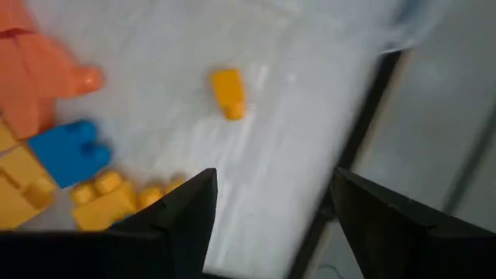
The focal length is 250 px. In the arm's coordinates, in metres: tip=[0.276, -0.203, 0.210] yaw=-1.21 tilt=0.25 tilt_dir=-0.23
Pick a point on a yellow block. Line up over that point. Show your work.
Yellow block: at (226, 80)
Where the gripper would land: (231, 128)
Error right in the image ≈ -0.008 m
Error up in the image ≈ 0.058 m
Image right, in the arm's axes = (cos(yaw), sin(yaw)) = (cos(-1.21), sin(-1.21)) = (0.353, -0.936)
Image up, in the arm's axes = (-sin(yaw), cos(yaw)) = (0.936, 0.353)
Move = error right × image right + error up × image up = -0.008 × (0.353, -0.936) + 0.058 × (0.936, 0.353) = (0.051, 0.028) m
Target = tip + move = (0.276, -0.203) + (0.051, 0.028) = (0.327, -0.175) m
Distance to move = √(0.051² + 0.028²) = 0.058 m
Already lined up (within 0.02 m)? 0.058 ≥ 0.02, so no
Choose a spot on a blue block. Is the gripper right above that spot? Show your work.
Blue block: at (73, 157)
Where the gripper would land: (231, 128)
Error right in the image ≈ -0.180 m
Error up in the image ≈ -0.027 m
Image right, in the arm's axes = (cos(yaw), sin(yaw)) = (cos(-1.21), sin(-1.21)) = (0.353, -0.936)
Image up, in the arm's axes = (-sin(yaw), cos(yaw)) = (0.936, 0.353)
Move = error right × image right + error up × image up = -0.180 × (0.353, -0.936) + (-0.027) × (0.936, 0.353) = (-0.089, 0.159) m
Target = tip + move = (0.276, -0.203) + (-0.089, 0.159) = (0.187, -0.044) m
Distance to move = √((-0.089)² + 0.159²) = 0.182 m
Lined up (within 0.02 m)? 0.182 ≥ 0.02, so no
